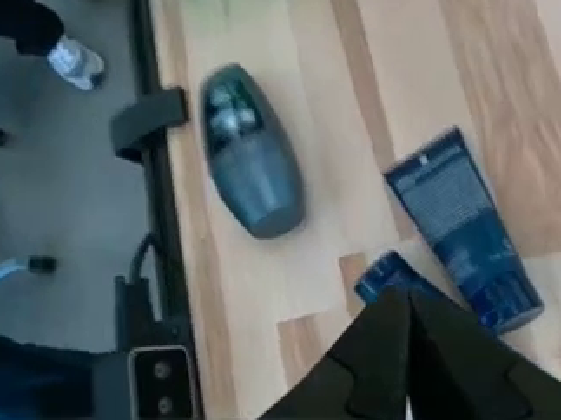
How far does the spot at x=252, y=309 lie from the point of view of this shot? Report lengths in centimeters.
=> Approx. 32.1 cm.
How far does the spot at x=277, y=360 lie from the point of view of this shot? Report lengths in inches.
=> Approx. 12.2 in.
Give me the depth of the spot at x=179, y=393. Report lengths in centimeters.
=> Approx. 31.0 cm.
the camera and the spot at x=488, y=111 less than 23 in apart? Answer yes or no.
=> Yes.
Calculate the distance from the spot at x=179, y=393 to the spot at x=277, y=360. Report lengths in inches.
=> Approx. 2.1 in.
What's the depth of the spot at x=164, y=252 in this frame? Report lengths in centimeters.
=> Approx. 35.7 cm.
